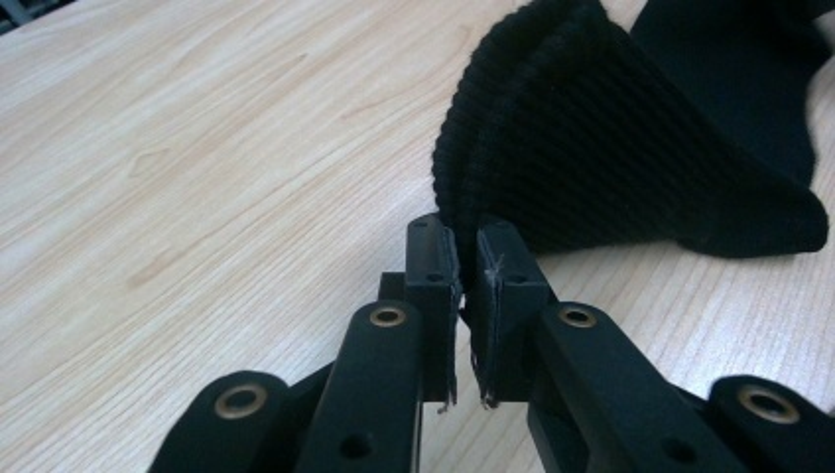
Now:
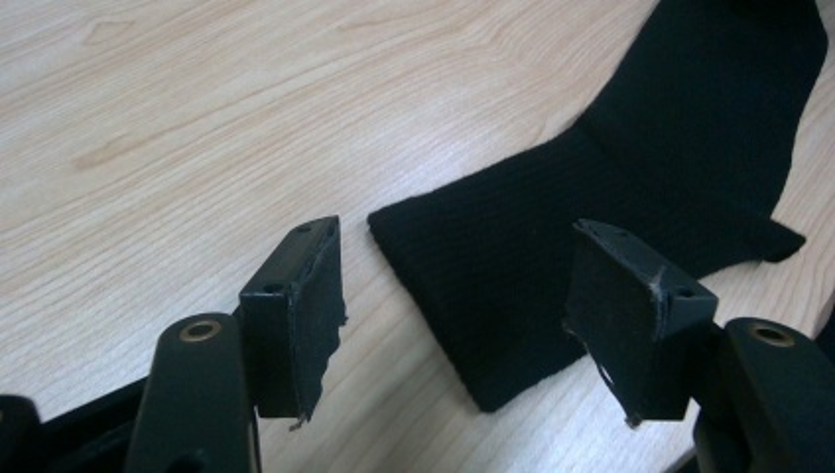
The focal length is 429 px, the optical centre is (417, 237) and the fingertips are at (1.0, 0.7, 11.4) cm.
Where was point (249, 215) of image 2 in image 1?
[282, 304]
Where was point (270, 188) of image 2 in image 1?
[299, 274]
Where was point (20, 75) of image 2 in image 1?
[81, 214]
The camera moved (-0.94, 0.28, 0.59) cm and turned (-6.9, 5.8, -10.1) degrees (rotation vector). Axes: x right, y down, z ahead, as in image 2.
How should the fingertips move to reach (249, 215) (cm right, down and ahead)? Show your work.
Same point in image 1: (282, 304)
Lens distortion: small
Corrected for the turn = (282, 304) rotated by (6.9, -5.8, 10.1) degrees = (229, 224)
Disparity in x = 229 - 249 = -20 px
Pixels from centre = 229 - 417 = -188 px
Depth = (focal length · move right - pixels from centre · move ahead) / disparity = (429 · (-0.94) - (-188) · 0.59) / (-20) = (-403.26 - (-110.92)) / (-20) = -292.34 / (-20) = 14.6 cm
Right of the camera = (x - centre x) · depth / focal length = (249 - 417) · 14.6 / 429 = -5.7 cm
Down from the camera = (y - centre y) · depth / focal length = (215 - 237) · 14.6 / 429 = -0.7 cm
From the fingertips = (right, down, depth) - fingertips = (-5.7, -0.7, 14.6) - (1.0, 0.7, 11.4) = (-6.7, -1.4, 3.2) cm
Between the fingers? no
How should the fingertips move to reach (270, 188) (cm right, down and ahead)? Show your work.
Same point in image 1: (299, 274)
Lens distortion: small
Corrected for the turn = (299, 274) rotated by (6.9, -5.8, 10.1) degrees = (251, 197)
Disparity in x = 251 - 270 = -19 px
Pixels from centre = 251 - 417 = -166 px
Depth = (focal length · move right - pixels from centre · move ahead) / disparity = (429 · (-0.94) - (-166) · 0.59) / (-19) = (-403.26 - (-97.94)) / (-19) = -305.32 / (-19) = 16.1 cm
Right of the camera = (x - centre x) · depth / focal length = (270 - 417) · 16.1 / 429 = -5.5 cm
Down from the camera = (y - centre y) · depth / focal length = (188 - 237) · 16.1 / 429 = -1.8 cm
From the fingertips = (right, down, depth) - fingertips = (-5.5, -1.8, 16.1) - (1.0, 0.7, 11.4) = (-6.5, -2.5, 4.7) cm
Between the fingers? no
